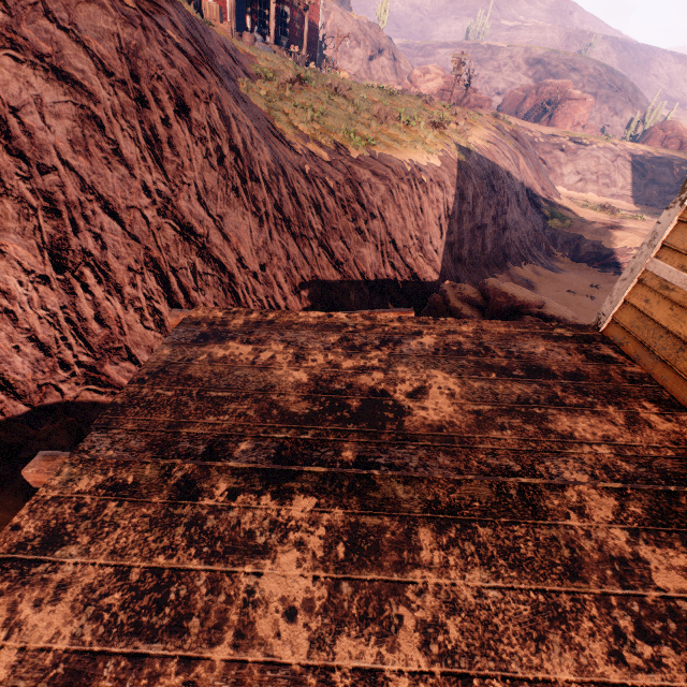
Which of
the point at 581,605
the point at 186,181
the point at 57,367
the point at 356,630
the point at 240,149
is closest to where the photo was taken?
the point at 356,630

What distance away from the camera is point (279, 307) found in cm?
936

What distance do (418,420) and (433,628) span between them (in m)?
1.23

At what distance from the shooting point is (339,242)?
1098cm

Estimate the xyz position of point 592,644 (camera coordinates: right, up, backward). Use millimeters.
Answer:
(1055, -1278, -1458)

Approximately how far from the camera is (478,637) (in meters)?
1.47

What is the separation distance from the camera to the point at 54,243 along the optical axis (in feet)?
22.4

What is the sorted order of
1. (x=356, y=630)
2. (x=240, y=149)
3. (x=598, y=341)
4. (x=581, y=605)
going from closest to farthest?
(x=356, y=630), (x=581, y=605), (x=598, y=341), (x=240, y=149)

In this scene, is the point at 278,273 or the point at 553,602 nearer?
the point at 553,602

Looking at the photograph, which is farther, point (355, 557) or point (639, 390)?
point (639, 390)

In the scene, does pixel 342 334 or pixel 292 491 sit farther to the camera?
pixel 342 334

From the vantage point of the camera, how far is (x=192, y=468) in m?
2.12

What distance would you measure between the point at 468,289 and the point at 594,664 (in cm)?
1051

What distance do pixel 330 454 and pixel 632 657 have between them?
5.34 feet

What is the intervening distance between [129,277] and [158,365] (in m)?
5.62

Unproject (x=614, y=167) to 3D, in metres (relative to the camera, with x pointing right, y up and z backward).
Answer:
(28.58, 18.51, -36.22)

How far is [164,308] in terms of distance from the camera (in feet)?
25.2

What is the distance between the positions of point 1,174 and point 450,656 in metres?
9.77

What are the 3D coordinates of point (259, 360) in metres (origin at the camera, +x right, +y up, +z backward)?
(-0.74, -0.15, -3.03)

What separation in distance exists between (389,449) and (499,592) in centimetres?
92

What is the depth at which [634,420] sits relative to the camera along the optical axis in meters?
2.57

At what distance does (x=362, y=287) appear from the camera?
37.9 ft

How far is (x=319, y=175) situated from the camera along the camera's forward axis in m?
11.0
